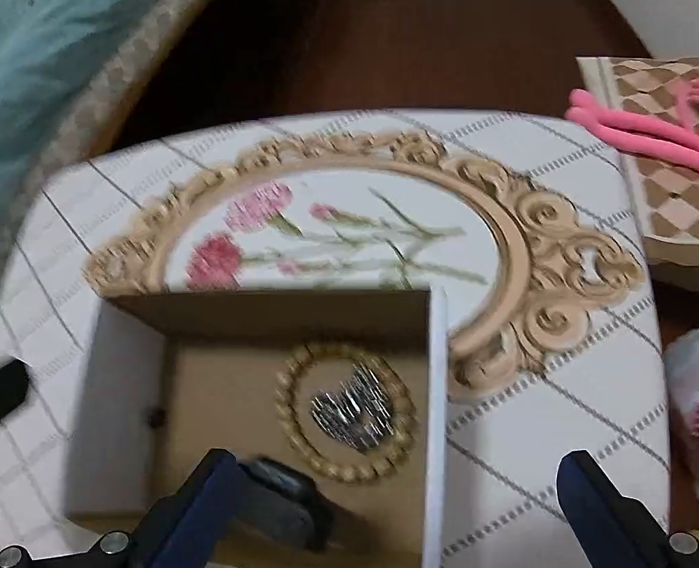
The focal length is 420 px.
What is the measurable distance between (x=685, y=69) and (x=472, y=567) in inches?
34.74

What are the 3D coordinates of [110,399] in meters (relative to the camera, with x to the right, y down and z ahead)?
(-0.134, 0.058, 0.199)

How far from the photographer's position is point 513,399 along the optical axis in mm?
204

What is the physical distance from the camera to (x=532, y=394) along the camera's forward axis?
20.4 cm

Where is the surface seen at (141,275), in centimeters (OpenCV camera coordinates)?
(-15.7, -1.1, 29.0)

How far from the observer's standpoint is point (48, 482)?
234 mm

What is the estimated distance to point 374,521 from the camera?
19.0 cm

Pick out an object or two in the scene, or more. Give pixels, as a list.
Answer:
- bead bracelet (350, 410)

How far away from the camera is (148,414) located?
231mm

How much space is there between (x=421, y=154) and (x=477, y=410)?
179 mm

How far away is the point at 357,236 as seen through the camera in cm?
26.6

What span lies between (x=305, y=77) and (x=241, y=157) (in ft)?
2.903

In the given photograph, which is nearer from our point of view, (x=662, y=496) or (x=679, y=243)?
(x=662, y=496)

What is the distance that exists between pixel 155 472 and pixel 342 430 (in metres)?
0.125

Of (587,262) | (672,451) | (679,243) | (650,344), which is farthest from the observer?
(672,451)

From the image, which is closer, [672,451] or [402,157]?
[402,157]

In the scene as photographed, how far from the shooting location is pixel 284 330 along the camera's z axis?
0.740ft

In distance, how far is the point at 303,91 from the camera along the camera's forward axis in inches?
40.86
